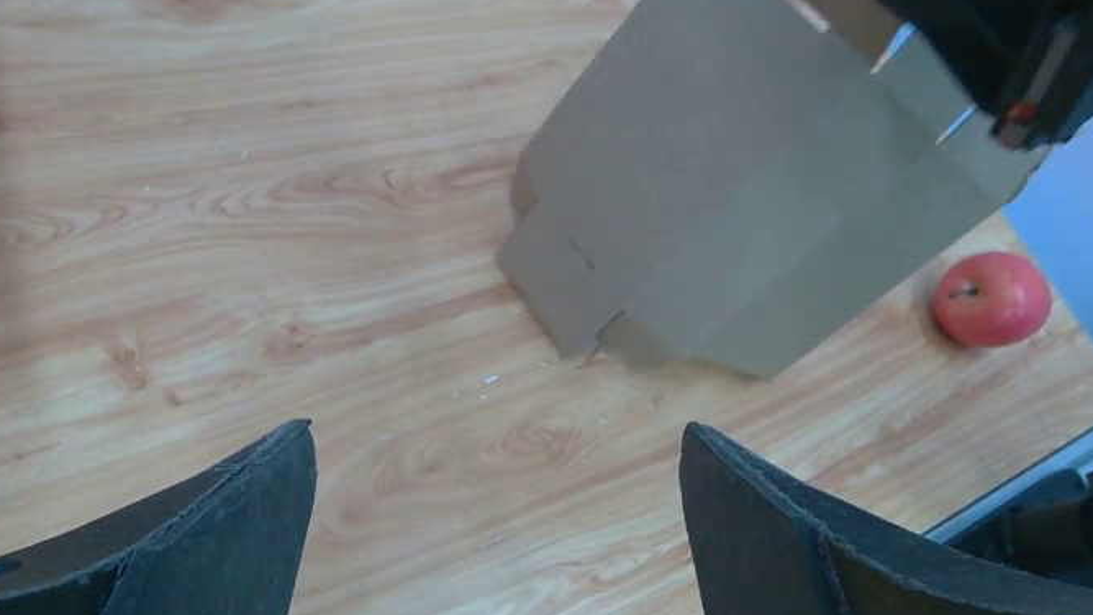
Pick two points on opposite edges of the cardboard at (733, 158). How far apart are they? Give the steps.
Real span: about 24.1 cm
Endpoints: (532, 311), (886, 44)
Span in pixels = sqrt((886 - 532)^2 + (311 - 44)^2) = 443 px
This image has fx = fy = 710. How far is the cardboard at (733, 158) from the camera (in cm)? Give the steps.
Distance from the camera = focal length * real span / span in pixels = 710 * 24.1 / 443 = 38.6 cm
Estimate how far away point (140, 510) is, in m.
0.095
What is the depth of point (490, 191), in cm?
51.2
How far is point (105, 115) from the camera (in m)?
0.444
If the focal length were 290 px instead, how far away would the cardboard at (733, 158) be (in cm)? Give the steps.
Distance from the camera = focal length * real span / span in pixels = 290 * 24.1 / 443 = 15.8 cm
